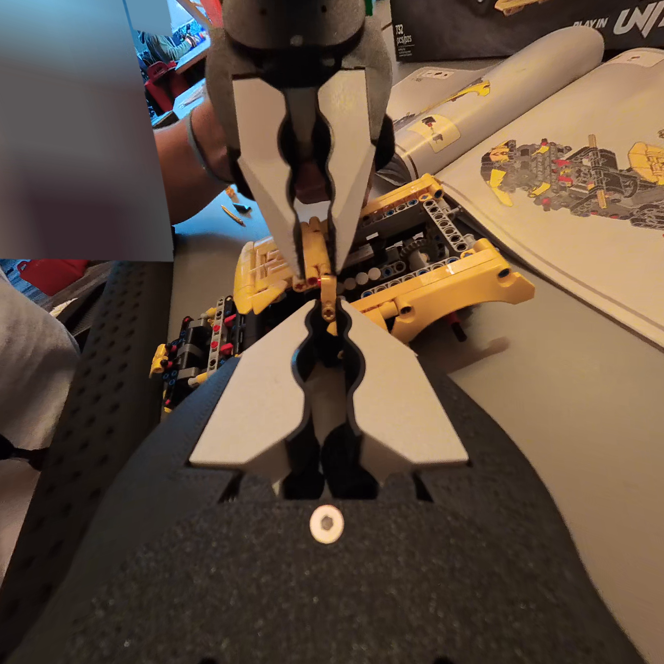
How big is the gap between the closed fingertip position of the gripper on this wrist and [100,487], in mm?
196

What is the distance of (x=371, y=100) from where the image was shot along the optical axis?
13.9cm

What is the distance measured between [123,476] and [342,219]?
123 mm

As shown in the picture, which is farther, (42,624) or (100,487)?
(100,487)

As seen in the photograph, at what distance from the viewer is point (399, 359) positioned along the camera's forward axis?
9.4 cm

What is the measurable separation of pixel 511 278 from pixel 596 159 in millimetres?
143

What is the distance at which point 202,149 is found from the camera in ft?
0.857

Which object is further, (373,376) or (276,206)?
(276,206)

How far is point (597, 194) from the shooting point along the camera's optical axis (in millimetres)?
180

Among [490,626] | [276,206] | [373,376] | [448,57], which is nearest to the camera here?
[490,626]

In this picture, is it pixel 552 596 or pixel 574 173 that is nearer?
pixel 552 596

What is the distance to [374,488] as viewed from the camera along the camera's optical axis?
142 mm

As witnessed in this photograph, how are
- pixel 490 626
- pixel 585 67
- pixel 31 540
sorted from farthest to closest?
pixel 585 67
pixel 31 540
pixel 490 626

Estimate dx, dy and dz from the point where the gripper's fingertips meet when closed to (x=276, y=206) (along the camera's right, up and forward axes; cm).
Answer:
(-2.6, 4.4, -2.1)

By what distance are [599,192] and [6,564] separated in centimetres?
46.5

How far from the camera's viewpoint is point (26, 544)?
0.596 feet

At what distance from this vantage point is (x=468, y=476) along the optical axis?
6.1 centimetres

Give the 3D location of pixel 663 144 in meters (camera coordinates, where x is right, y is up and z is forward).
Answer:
(0.215, 0.122, 0.181)

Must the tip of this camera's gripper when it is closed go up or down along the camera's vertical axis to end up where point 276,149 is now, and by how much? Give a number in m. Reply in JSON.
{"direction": "up", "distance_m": 0.073}

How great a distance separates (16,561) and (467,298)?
31.5 cm

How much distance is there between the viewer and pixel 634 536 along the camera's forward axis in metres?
0.102

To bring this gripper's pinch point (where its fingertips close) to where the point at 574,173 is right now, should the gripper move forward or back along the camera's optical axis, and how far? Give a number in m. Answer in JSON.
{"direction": "forward", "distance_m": 0.038}

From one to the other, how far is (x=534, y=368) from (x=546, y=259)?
0.246ft

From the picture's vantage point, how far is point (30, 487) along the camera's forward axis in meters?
0.227

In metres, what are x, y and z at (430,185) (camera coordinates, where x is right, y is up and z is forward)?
(0.065, 0.097, 0.185)

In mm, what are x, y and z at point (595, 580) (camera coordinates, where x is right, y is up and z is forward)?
(95, -89, 100)

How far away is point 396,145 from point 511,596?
290 millimetres
